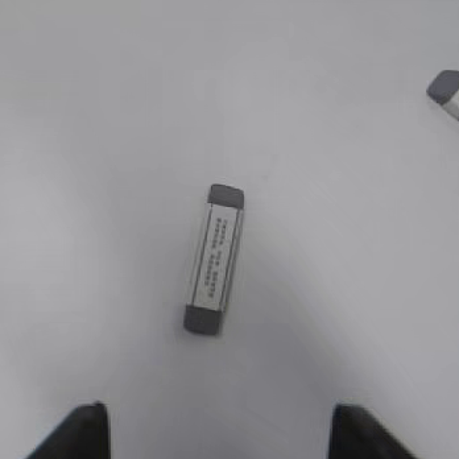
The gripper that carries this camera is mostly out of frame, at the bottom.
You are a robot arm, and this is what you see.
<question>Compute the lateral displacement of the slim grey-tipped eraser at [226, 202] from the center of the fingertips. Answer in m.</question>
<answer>0.006 meters right</answer>
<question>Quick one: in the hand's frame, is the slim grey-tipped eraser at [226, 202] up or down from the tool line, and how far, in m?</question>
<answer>0.003 meters up</answer>
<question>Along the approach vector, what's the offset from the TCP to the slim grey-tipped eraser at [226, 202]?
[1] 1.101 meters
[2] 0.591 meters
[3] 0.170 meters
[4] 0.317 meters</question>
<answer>[3]</answer>
